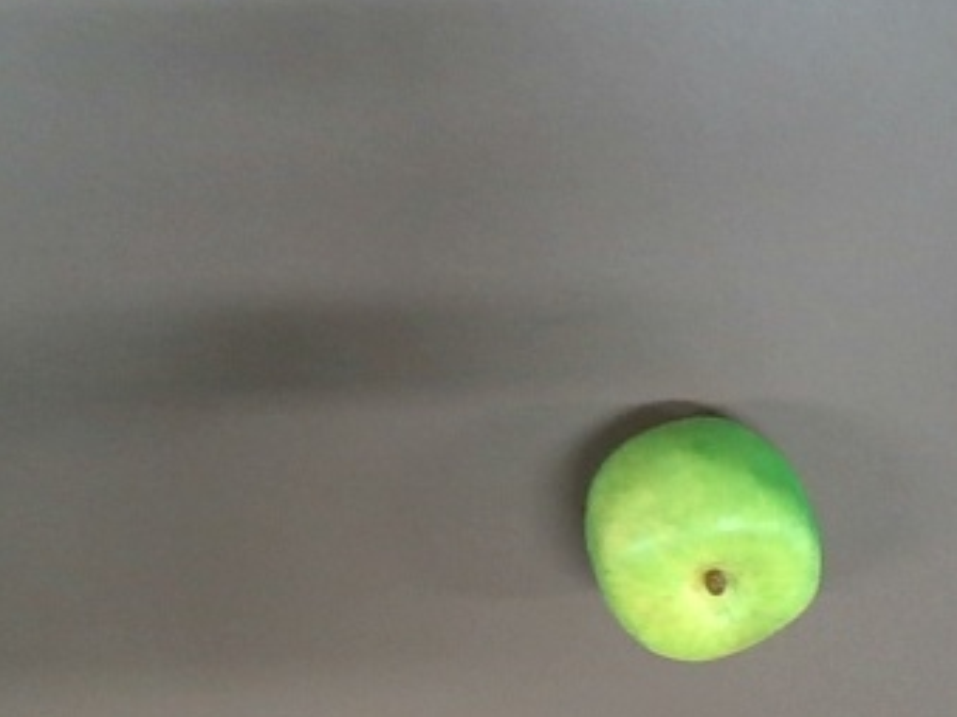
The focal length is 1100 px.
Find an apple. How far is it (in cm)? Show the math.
Position in the image: (701, 526)
Opposite edges: (652, 427), (749, 646)
Size in the image = √((749 − 652)² + (646 − 427)²) = 240 px
True size ≈ 8.1 cm
Distance from the camera = focal length × true size ÷ size in the image = 1100 × 8.1 ÷ 240 = 37.1 cm
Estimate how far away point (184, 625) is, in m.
0.444
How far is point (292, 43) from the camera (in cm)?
35.9
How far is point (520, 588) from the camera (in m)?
0.435
